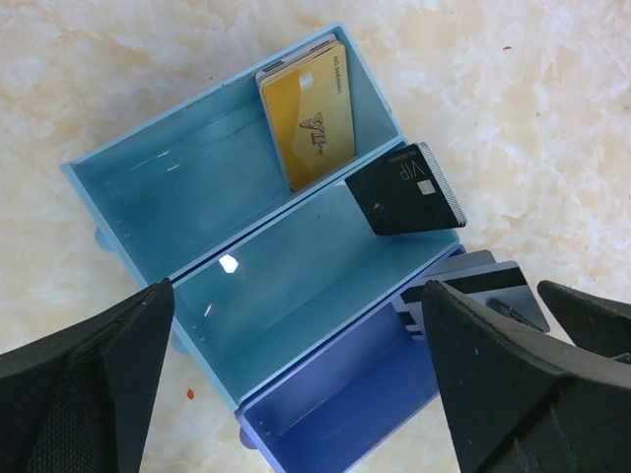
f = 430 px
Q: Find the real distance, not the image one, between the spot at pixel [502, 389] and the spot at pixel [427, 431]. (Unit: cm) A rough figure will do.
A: 29 cm.
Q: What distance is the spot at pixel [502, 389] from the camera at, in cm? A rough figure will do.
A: 9 cm.
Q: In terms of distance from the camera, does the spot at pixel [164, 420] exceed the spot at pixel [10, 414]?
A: Yep.
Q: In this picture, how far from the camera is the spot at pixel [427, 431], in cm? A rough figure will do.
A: 35 cm.
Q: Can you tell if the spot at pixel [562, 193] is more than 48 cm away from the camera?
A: Nope.
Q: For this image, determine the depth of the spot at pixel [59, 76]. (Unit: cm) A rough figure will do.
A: 26 cm.
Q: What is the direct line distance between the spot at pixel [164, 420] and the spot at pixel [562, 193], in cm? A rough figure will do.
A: 37 cm.
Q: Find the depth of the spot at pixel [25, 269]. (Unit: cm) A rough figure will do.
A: 26 cm.
